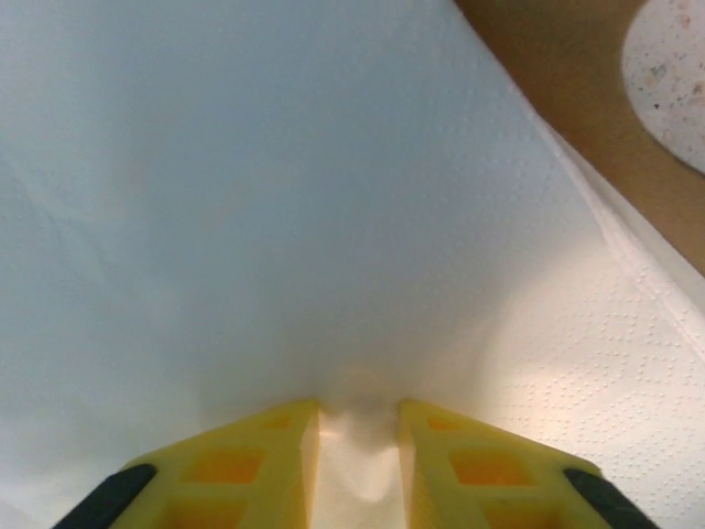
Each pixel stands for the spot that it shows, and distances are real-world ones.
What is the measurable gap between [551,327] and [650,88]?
6.0cm

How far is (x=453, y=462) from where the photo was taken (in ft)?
0.223

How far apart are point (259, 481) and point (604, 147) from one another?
0.330 ft

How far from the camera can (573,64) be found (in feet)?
0.316

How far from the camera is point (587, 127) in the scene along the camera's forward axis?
9.9 cm

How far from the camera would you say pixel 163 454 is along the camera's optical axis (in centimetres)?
6.6

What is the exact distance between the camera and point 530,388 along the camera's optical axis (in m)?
0.091

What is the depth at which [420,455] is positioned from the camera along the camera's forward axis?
67mm

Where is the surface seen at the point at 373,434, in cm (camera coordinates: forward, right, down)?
(9.3, 0.5, 3.7)

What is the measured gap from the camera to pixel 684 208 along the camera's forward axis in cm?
10.3

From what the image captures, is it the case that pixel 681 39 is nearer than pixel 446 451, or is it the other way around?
pixel 446 451

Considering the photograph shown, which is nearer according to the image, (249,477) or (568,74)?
(249,477)

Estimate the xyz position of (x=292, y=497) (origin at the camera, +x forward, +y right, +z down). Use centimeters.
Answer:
(6.1, -0.9, 3.3)

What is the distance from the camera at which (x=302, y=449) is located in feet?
0.230

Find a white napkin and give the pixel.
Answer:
(331, 198)
